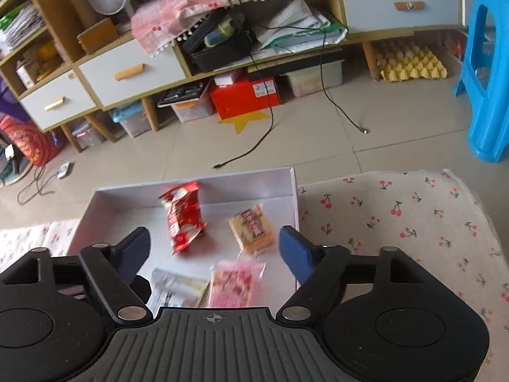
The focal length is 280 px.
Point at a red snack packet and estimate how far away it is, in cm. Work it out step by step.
Position in the image: (182, 217)
Edges: (167, 222), (201, 213)
Size in pixels = √((201 - 167)² + (222 - 213)²) = 35 px
True size ≈ 3.8 cm
Distance from the camera = focal length × true size / size in pixels = 280 × 3.8 / 35 = 30.4 cm
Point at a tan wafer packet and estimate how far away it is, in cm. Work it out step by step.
Position in the image: (251, 227)
Edges: (236, 239), (270, 222)
Size in pixels = √((270 - 236)² + (239 - 222)²) = 38 px
True size ≈ 3.6 cm
Distance from the camera = focal length × true size / size in pixels = 280 × 3.6 / 38 = 26.5 cm
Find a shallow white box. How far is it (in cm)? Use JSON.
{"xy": [251, 184], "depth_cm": 29.2}
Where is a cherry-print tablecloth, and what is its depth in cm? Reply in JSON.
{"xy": [402, 223], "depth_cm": 22.4}
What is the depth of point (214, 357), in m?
0.044
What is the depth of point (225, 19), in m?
0.751
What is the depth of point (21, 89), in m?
1.000
